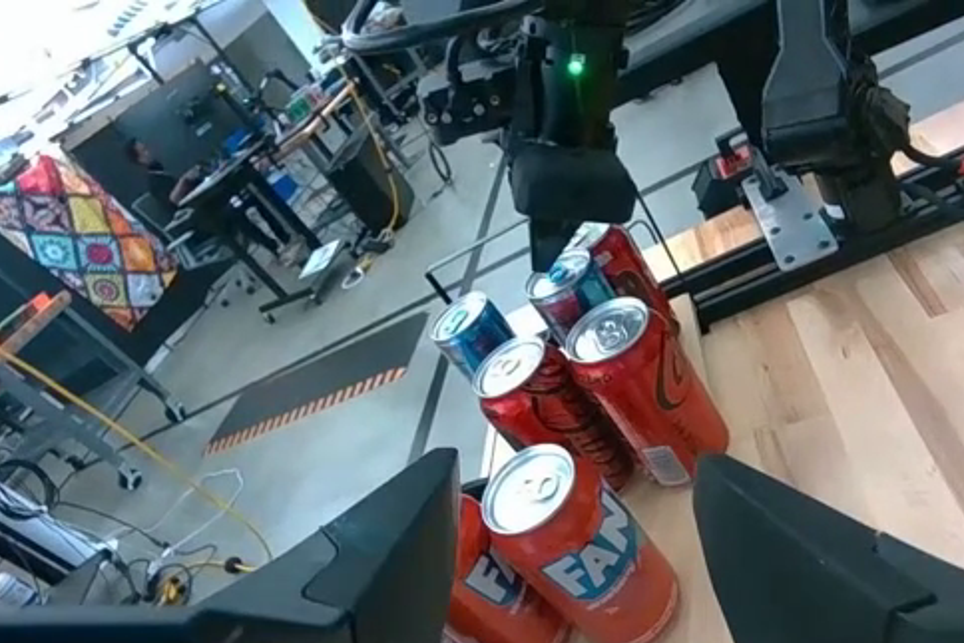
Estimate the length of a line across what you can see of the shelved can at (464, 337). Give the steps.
True span: about 4.9 cm
Endpoints: (445, 356), (494, 309)
Span in the image = sqrt((494 - 445)^2 + (356 - 309)^2) = 68 px
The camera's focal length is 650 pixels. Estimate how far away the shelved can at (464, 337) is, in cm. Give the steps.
Depth = focal length * true span / span in the image = 650 * 4.9 / 68 = 46.8 cm
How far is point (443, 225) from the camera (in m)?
4.031
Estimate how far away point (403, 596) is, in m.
0.071
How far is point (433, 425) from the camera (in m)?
2.424
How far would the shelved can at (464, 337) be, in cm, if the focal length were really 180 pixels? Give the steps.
Depth = focal length * true span / span in the image = 180 * 4.9 / 68 = 13.0 cm
